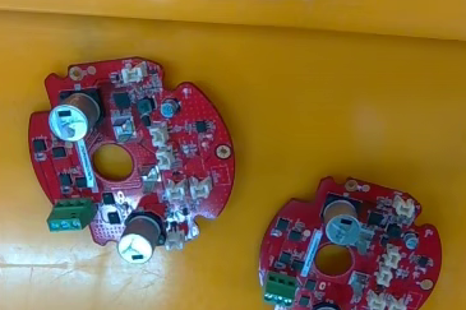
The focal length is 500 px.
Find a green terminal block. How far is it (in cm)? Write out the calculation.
Position in the image: (79, 213)
Edges: (48, 216), (94, 213)
Size in the image = √((94 - 48)² + (216 - 213)²) = 46 px
Physical size ≈ 1.9 cm
Depth = focal length · physical size / size in the image = 500 · 1.9 / 46 = 20.7 cm
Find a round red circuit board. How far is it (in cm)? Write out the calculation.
Position in the image: (390, 267)
Edges: (267, 231), (433, 286)
Size in the image = √((433 - 267)² + (286 - 231)²) = 175 px
Physical size ≈ 9.1 cm
Depth = focal length · physical size / size in the image = 500 · 9.1 / 175 = 26.0 cm
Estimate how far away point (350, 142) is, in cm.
24.0
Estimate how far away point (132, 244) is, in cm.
21.9
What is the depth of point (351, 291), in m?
0.259
